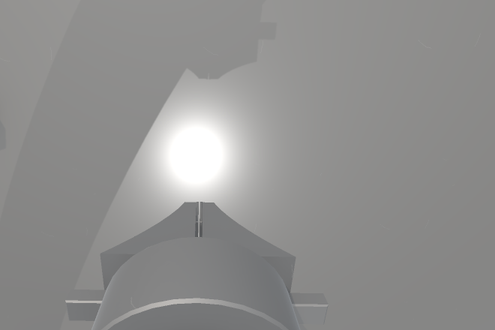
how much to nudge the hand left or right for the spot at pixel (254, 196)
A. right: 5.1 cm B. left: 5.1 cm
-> A
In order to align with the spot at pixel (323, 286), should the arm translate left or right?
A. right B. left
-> A
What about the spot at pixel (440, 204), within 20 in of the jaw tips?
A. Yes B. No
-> A
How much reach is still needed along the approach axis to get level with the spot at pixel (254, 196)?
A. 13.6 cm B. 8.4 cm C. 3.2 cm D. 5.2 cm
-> A
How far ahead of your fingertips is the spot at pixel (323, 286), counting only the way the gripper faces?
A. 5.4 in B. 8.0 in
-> A
